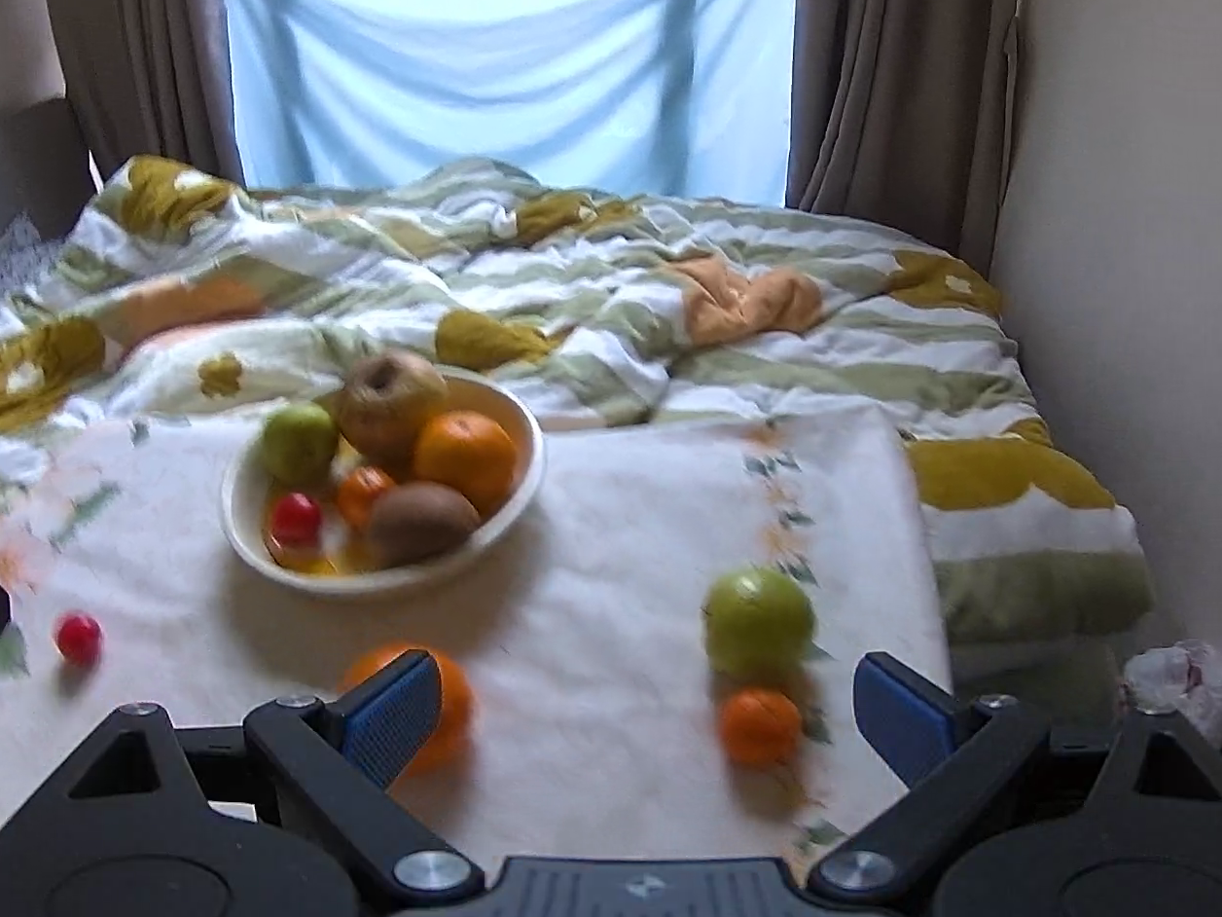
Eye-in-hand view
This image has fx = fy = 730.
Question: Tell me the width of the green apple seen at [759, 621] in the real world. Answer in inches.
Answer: Approx. 2.0 in

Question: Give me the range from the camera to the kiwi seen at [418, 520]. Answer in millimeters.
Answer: Approx. 351 mm

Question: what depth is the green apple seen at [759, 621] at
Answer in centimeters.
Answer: Approx. 31.7 cm

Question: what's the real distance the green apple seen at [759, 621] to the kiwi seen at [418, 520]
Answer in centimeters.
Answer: Approx. 17.2 cm

